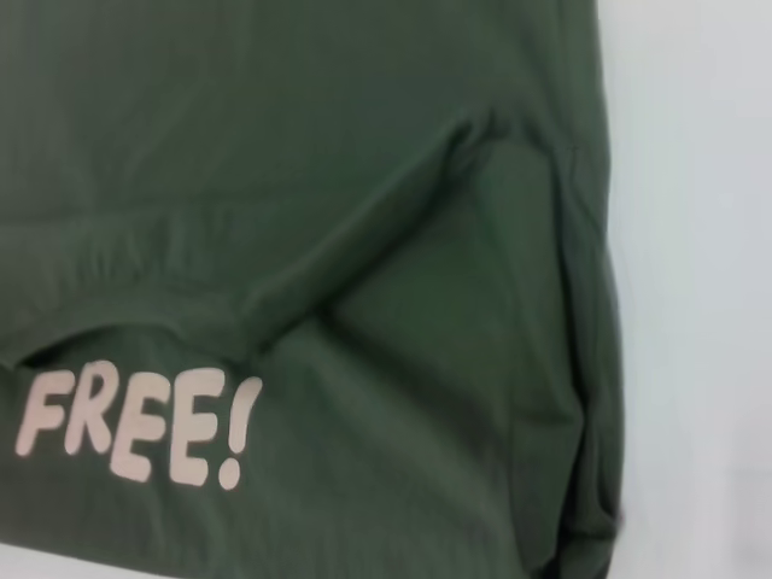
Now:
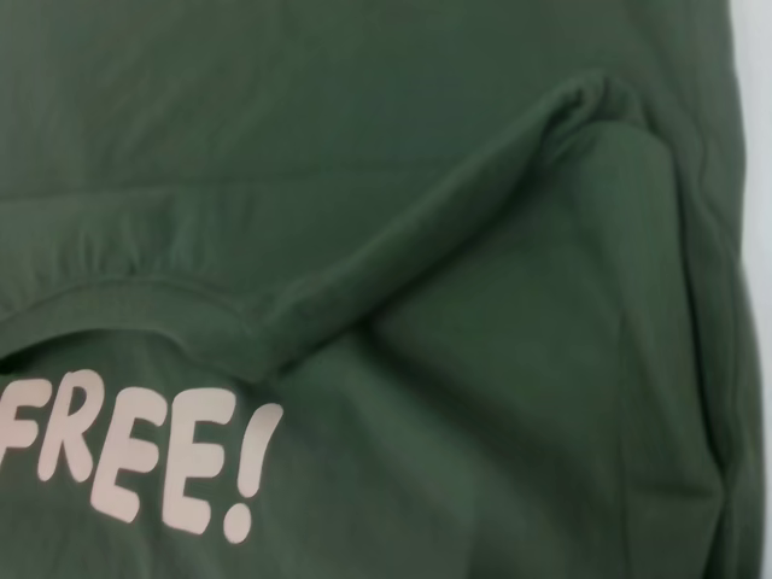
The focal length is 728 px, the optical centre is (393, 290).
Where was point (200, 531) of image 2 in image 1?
[200, 483]
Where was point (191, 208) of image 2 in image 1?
[182, 221]
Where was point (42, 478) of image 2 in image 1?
[69, 452]
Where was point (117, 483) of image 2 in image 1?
[132, 451]
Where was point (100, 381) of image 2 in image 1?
[115, 369]
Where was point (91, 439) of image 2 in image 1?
[108, 417]
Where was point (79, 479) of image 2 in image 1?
[99, 451]
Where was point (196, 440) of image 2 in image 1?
[194, 412]
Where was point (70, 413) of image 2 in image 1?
[91, 397]
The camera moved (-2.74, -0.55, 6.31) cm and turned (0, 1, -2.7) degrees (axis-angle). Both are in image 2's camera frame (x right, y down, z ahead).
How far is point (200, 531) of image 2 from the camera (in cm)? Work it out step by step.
Match in image 1: (200, 483)
Lens distortion: small
Corrected for the turn = (200, 483) rotated by (0, -1, 2.7) degrees = (177, 474)
Disparity in y = 474 - 531 = -57 px
Pixels from centre = 474 - 290 = 184 px
Depth = (focal length * move down - pixels from centre * move ahead) / disparity = (728 * (-0.55) - 184 * 6.31) / (-57) = (-400.4 - 1161.04) / (-57) = -1561.44 / (-57) = 27.4 cm
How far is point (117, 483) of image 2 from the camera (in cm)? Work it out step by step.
Match in image 1: (132, 451)
Lens distortion: small
Corrected for the turn = (132, 451) rotated by (0, -1, 2.7) degrees = (110, 439)
Disparity in y = 439 - 483 = -44 px
Pixels from centre = 439 - 290 = 149 px
Depth = (focal length * move down - pixels from centre * move ahead) / disparity = (728 * (-0.55) - 149 * 6.31) / (-44) = (-400.4 - 940.19) / (-44) = -1340.59 / (-44) = 30.5 cm
